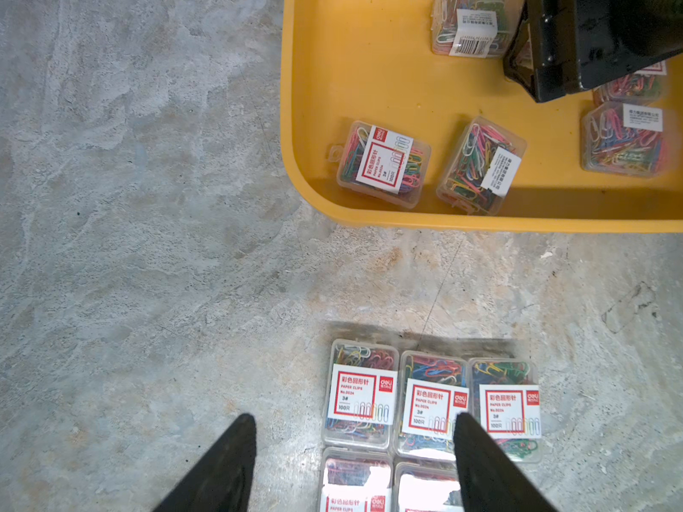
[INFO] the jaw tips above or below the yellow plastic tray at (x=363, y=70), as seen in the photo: Below.
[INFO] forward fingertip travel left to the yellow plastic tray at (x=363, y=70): 0.255 m.
